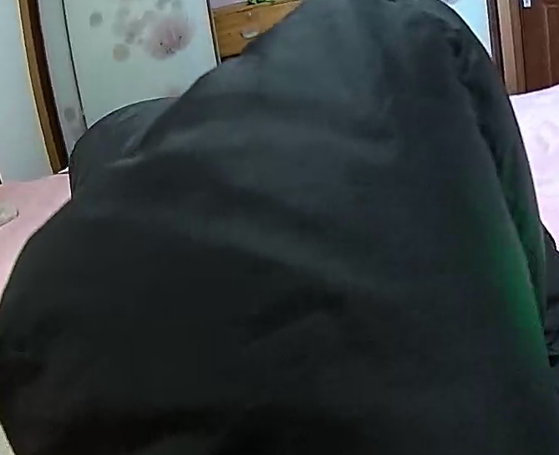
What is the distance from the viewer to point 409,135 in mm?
67

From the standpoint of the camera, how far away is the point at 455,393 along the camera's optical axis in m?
0.053

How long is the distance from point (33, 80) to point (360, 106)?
2.532 metres

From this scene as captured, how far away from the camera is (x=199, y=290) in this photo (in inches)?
2.22

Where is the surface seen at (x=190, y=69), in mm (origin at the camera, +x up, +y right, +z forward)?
(661, -400, 2111)

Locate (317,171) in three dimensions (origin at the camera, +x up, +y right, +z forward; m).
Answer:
(0.007, 0.004, 0.062)

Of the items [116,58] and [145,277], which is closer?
[145,277]

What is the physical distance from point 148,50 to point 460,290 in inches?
89.56

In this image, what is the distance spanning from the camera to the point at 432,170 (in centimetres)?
6.5

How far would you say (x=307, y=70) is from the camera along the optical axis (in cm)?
7.3

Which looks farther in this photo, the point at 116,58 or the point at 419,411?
the point at 116,58

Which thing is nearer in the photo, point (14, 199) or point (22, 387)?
point (22, 387)

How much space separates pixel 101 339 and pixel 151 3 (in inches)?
89.13

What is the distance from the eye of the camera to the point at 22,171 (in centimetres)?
210.2

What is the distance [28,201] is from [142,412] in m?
1.572

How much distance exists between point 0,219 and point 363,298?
150.4 cm

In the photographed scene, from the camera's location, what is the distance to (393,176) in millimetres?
63

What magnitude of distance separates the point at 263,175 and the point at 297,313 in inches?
0.68

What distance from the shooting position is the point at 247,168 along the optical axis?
6.3cm

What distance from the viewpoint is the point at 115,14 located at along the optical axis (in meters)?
2.077

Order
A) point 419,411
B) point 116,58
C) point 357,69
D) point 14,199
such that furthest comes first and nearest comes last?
point 116,58 → point 14,199 → point 357,69 → point 419,411

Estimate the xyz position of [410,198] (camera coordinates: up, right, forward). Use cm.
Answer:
(0.4, 1.6, 6.2)

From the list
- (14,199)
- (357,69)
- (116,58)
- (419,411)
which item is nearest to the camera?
(419,411)
